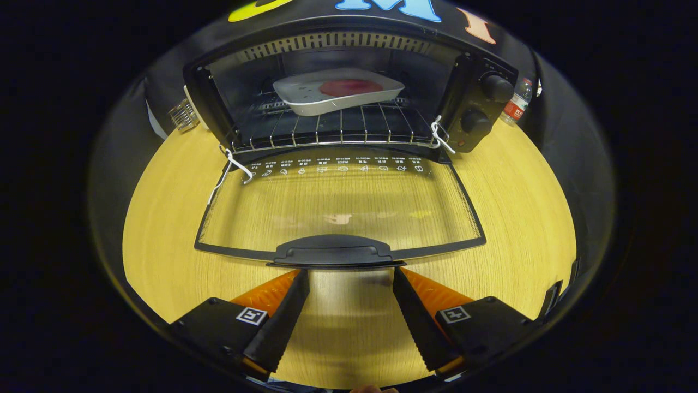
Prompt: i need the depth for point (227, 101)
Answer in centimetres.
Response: Its depth is about 13.7 centimetres.

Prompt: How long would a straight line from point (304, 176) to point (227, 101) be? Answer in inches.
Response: Around 6.3 inches, point to point.

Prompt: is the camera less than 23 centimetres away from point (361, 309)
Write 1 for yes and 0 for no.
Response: 1

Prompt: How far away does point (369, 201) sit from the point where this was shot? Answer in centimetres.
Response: The camera is 18.3 centimetres from point (369, 201).

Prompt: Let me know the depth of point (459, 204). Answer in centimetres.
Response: Around 18.2 centimetres.

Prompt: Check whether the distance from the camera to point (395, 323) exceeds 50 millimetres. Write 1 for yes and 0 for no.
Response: 1

